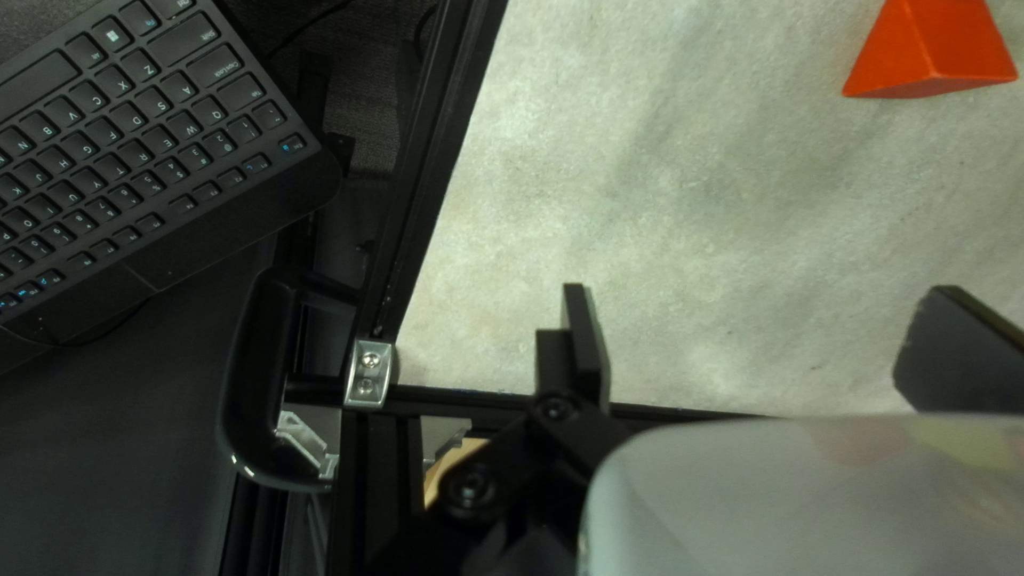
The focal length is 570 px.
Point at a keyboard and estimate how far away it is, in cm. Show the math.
Position in the image: (151, 122)
Endpoints: (57, 30), (185, 276)
Apparent span = sqrt((185 - 57)**2 + (276 - 30)**2) = 277 px
True span ~ 18.1 cm
Depth = focal length * true span / apparent span = 570 * 18.1 / 277 = 37.2 cm
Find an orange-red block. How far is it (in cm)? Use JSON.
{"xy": [933, 53], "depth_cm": 20.3}
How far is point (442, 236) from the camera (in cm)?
25.1
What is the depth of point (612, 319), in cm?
30.7
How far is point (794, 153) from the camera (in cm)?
25.7
